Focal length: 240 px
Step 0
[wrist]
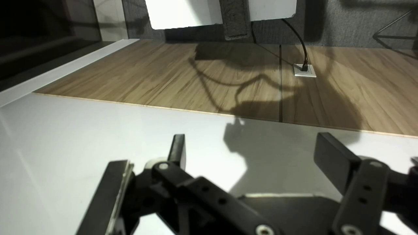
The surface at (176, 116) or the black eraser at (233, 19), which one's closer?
black eraser at (233, 19)

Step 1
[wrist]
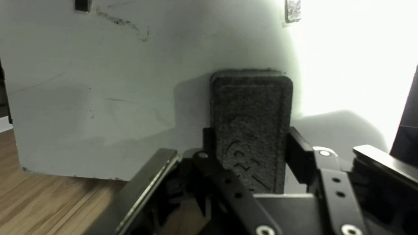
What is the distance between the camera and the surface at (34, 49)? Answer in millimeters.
179

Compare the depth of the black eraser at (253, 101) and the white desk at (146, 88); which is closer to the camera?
black eraser

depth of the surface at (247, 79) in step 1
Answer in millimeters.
137

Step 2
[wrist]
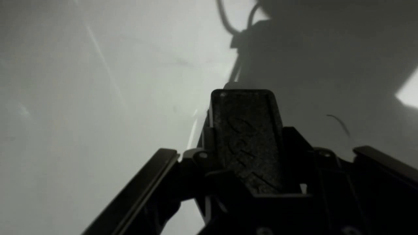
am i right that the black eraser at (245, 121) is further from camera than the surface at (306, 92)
No

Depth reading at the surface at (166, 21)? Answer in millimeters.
270

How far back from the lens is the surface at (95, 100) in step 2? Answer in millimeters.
236

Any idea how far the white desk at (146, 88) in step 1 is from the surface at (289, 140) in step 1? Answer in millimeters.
106

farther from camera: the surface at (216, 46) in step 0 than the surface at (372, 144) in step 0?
Yes

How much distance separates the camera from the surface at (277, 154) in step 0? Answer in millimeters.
570

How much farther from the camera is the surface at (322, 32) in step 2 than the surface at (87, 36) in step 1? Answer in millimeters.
91

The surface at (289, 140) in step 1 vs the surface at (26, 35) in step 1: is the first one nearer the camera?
Yes

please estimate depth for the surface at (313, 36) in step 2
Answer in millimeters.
262

